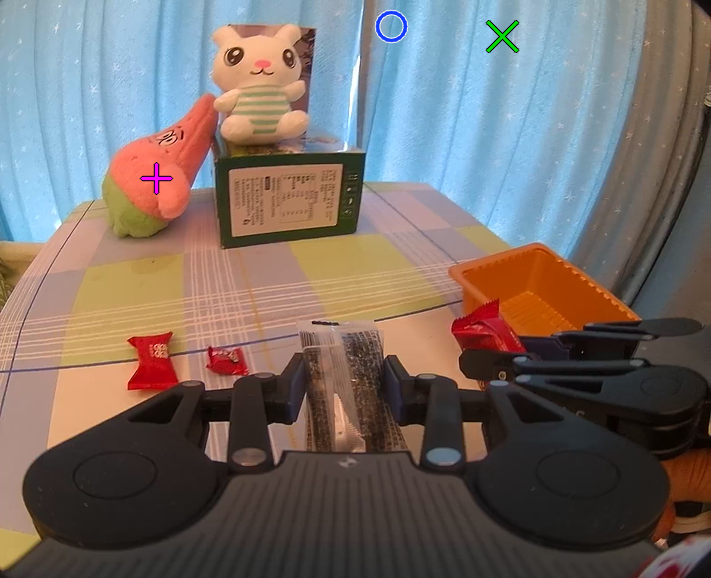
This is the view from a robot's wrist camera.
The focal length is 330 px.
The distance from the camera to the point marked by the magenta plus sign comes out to 382 millimetres.
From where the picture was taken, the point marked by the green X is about 568 millimetres away.
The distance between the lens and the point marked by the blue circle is 537 millimetres.
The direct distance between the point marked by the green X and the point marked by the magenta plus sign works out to 794 millimetres.
